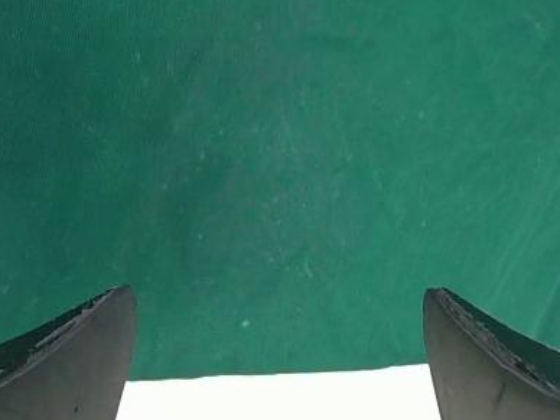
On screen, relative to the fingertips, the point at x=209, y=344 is lower.
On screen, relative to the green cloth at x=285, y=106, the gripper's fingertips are lower.
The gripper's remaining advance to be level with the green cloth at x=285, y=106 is 10.0 centimeters.
